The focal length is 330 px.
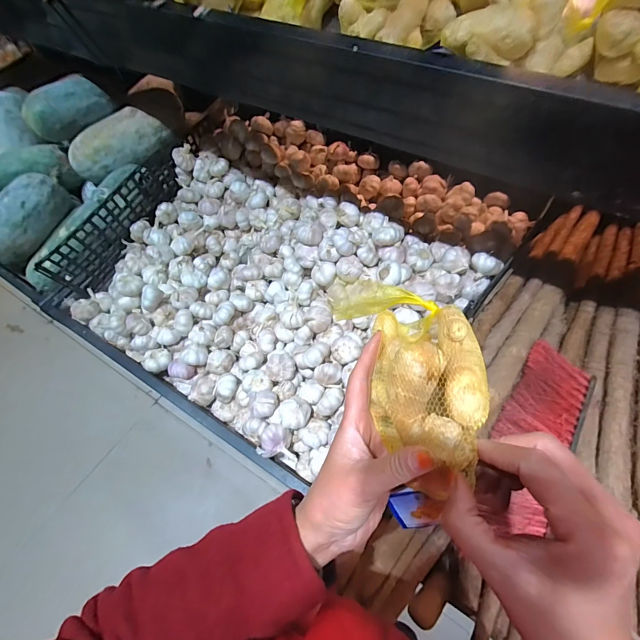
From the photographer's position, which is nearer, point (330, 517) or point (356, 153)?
point (330, 517)

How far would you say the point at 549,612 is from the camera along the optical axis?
0.506 feet

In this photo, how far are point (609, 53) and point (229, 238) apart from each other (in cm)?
76.6

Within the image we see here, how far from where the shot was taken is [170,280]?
0.788 metres

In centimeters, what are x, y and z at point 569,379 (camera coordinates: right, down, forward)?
(37.2, 8.9, 49.0)

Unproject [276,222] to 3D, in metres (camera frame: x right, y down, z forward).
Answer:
(-0.107, -0.239, 0.799)

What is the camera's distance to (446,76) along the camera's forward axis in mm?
332

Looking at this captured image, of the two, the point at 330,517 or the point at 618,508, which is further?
the point at 330,517

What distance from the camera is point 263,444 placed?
22.30 inches

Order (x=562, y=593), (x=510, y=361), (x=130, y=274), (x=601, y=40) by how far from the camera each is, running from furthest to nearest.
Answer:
1. (x=130, y=274)
2. (x=510, y=361)
3. (x=601, y=40)
4. (x=562, y=593)

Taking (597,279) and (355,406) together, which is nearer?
(355,406)

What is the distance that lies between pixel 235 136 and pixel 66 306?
0.600m

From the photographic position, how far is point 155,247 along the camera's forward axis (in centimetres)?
79.0

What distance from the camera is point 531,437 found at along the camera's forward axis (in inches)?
7.63

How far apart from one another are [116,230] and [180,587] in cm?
79.3

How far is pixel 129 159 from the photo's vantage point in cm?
85.4

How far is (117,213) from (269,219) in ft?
1.142

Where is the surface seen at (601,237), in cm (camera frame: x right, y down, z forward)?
(56.6, -16.6, 65.8)

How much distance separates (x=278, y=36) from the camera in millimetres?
401

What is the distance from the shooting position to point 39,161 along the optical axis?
87.0 centimetres

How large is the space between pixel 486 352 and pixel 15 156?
124.2 cm

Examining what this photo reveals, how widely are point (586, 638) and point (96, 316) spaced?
0.916 metres

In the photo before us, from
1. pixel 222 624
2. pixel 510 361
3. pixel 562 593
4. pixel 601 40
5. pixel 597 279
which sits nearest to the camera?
pixel 562 593
